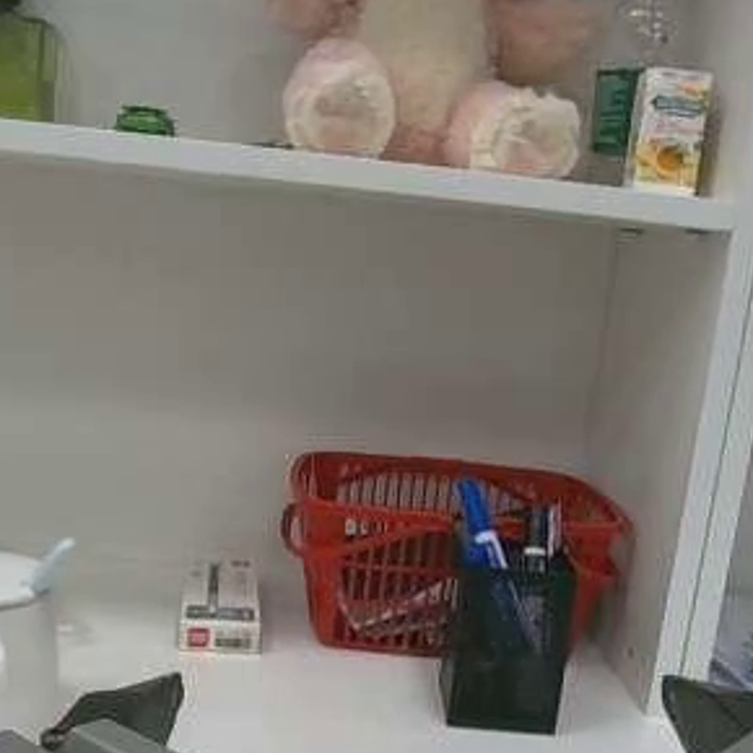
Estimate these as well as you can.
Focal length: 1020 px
> Figure out the length of the dark pen holder. Answer in cm.
11.4 cm.
> Quick check: width of the dark pen holder, in cm?
7.6 cm.
